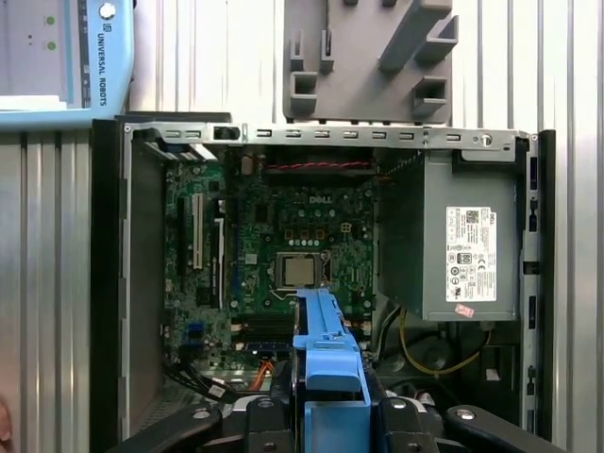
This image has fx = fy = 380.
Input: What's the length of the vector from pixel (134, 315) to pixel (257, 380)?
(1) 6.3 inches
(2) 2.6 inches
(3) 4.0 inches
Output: (1)
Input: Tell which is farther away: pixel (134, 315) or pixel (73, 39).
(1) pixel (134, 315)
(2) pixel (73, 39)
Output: (2)
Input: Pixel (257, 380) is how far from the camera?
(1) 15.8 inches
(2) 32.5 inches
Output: (1)
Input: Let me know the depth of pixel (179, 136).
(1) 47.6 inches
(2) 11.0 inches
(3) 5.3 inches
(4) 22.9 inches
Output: (2)
